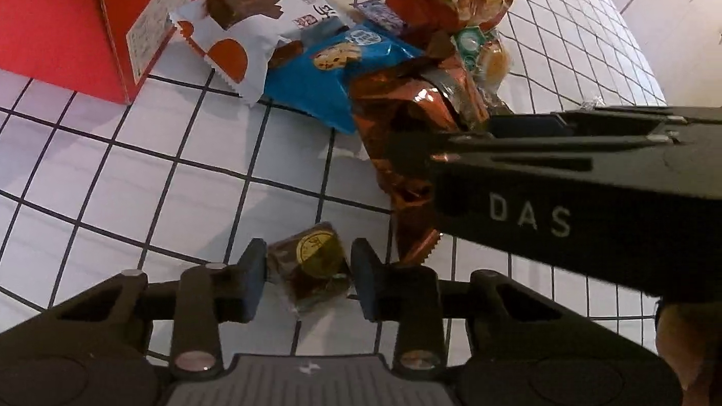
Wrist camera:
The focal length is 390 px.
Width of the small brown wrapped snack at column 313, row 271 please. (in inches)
About 1 inch, judging by the image.
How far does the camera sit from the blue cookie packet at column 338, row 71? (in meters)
0.18 meters from the camera.
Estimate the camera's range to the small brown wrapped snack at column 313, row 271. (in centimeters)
It's roughly 14 centimeters from the lens.
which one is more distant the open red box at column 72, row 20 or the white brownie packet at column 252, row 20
The white brownie packet, I'd say.
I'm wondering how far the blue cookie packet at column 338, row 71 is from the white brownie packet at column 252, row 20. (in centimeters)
I get 6 centimeters.
